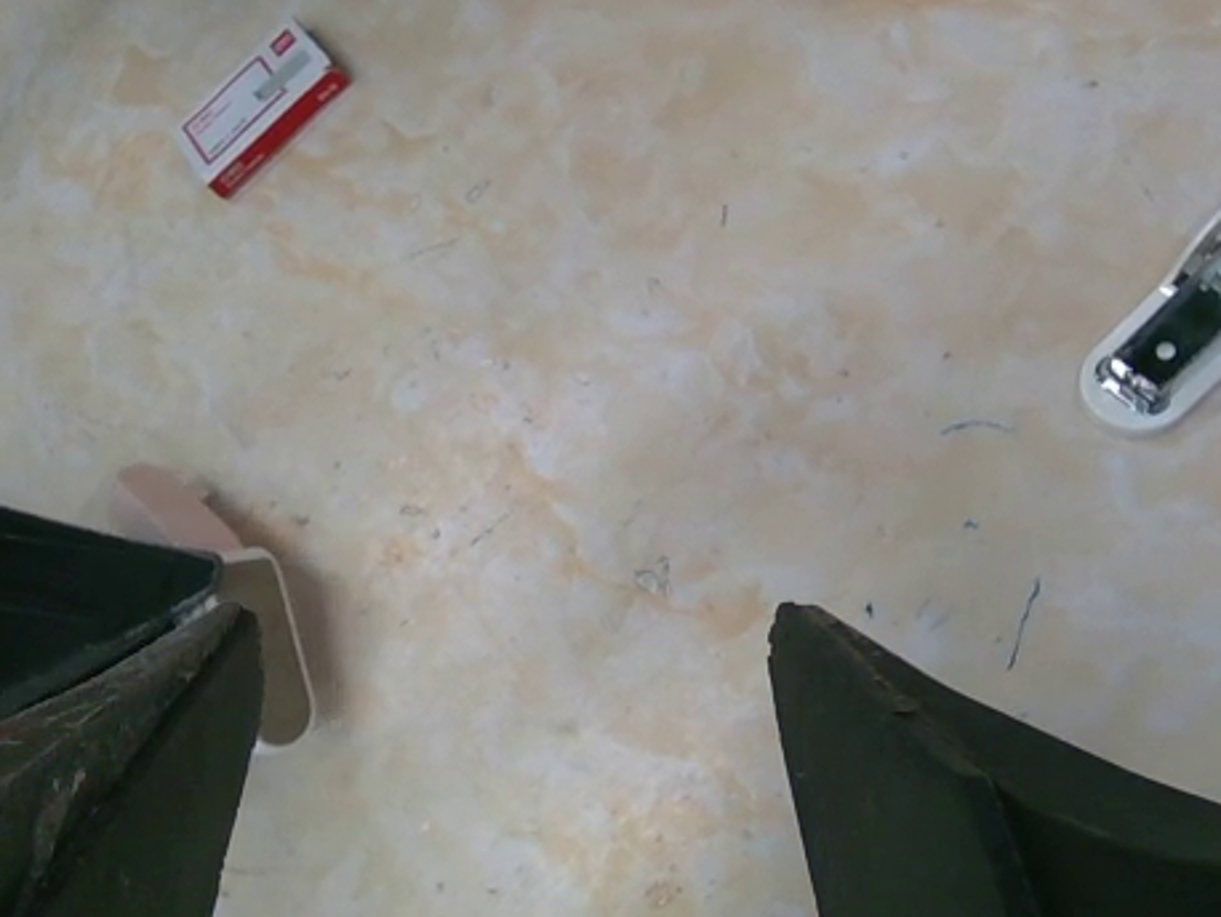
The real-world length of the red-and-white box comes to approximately 0.07m.
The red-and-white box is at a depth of 0.40m.
